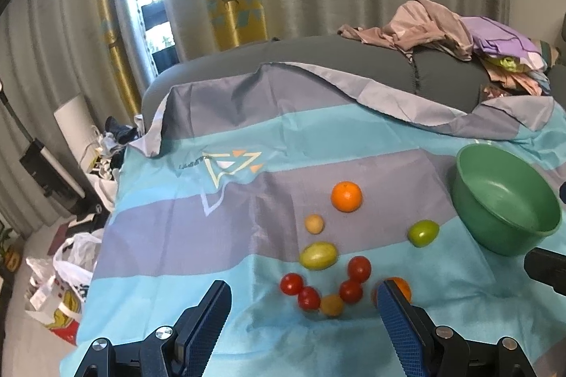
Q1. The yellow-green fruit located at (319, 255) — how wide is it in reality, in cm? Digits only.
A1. 4.6

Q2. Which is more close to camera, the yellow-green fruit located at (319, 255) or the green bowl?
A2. yellow-green fruit

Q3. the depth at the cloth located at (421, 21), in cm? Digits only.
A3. 45.4

